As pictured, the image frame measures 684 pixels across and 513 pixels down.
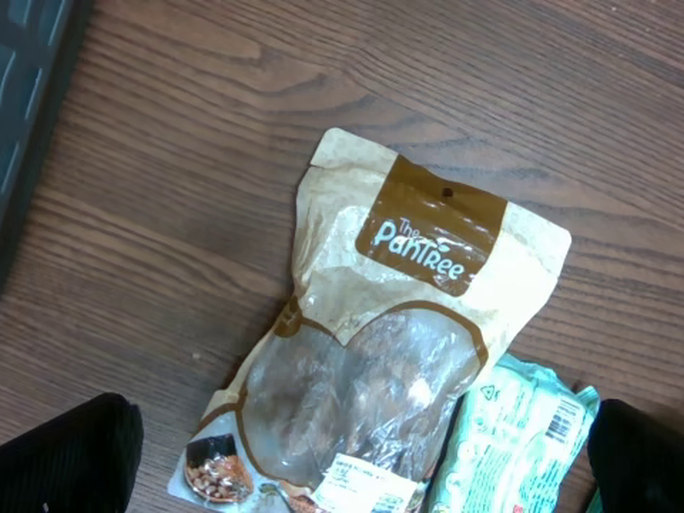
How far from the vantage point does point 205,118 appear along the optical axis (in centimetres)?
27.0

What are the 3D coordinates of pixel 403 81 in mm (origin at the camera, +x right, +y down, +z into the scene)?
(37, -103, 273)

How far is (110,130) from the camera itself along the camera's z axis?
268 mm

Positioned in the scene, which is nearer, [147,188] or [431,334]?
[431,334]

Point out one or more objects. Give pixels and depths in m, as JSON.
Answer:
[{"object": "teal packet", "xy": [515, 442], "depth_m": 0.265}, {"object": "brown Pantree pouch", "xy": [386, 355], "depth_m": 0.246}]

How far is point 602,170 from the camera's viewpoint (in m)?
0.280

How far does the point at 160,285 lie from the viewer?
0.900 feet

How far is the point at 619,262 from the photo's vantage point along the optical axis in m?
0.284

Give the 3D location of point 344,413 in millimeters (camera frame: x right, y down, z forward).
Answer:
(1, 83, 244)

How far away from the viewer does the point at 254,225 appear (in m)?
0.274

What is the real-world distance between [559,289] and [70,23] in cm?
30.7

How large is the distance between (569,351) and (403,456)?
126mm

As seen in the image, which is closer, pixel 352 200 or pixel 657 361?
pixel 352 200

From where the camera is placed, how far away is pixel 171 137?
27.0 cm

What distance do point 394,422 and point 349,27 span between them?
0.740 feet

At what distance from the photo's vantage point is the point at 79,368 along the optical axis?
0.275 meters

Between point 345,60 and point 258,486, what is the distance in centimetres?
24.6

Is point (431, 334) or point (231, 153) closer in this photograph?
point (431, 334)
